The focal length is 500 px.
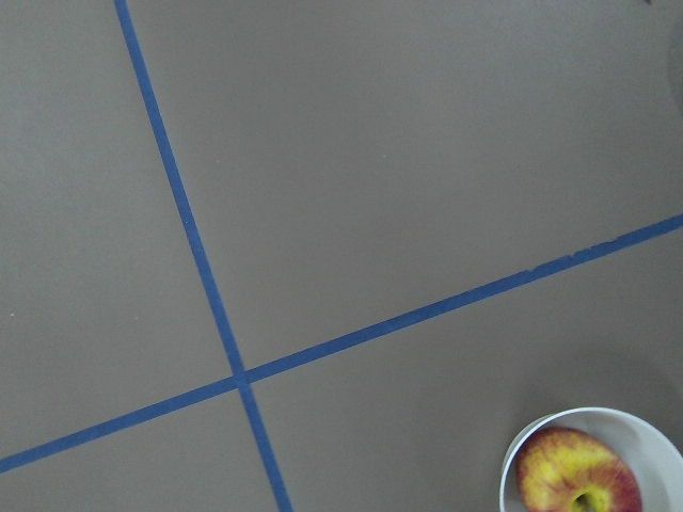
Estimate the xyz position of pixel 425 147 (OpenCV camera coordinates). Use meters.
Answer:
(0.065, -0.086, 0.385)

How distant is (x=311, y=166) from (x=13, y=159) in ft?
0.818

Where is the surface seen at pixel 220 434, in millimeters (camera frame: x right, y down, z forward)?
(-91, 132, 372)

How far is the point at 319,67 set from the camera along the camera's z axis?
399 millimetres

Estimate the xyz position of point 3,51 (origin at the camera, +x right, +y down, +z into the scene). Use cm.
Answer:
(-29.0, -17.8, 42.2)

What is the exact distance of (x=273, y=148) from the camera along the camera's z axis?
39.4 centimetres

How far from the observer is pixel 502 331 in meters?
0.365

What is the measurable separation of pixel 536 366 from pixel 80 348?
34.6 cm

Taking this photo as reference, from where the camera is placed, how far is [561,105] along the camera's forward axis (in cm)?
38.1

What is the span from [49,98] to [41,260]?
0.448ft

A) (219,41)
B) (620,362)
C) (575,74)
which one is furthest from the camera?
(219,41)

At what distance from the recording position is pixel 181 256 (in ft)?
1.279

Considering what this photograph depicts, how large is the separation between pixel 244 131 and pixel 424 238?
166mm

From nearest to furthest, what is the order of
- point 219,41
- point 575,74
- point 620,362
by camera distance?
point 620,362 → point 575,74 → point 219,41

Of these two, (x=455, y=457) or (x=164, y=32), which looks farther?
(x=164, y=32)

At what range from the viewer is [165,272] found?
38.9 centimetres

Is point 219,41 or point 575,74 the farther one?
point 219,41

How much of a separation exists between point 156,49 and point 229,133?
3.88 inches

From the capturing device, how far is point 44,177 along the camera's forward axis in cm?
40.6

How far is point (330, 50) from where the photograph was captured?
1.312 feet

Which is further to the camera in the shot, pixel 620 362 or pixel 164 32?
pixel 164 32

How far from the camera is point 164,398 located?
1.241 ft

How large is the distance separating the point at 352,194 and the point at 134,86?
0.203m
